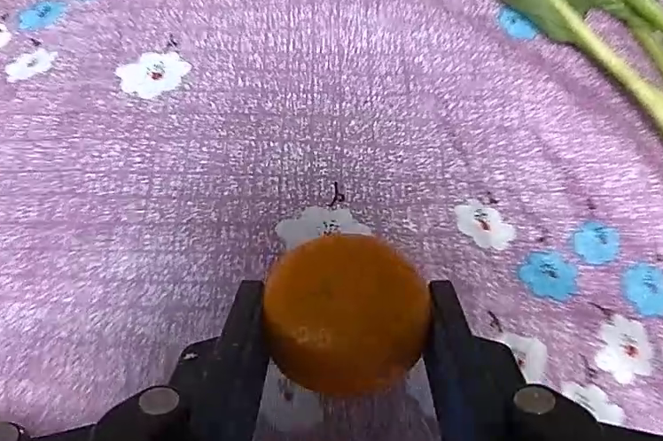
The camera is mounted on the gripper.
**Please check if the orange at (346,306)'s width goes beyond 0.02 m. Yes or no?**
Yes.

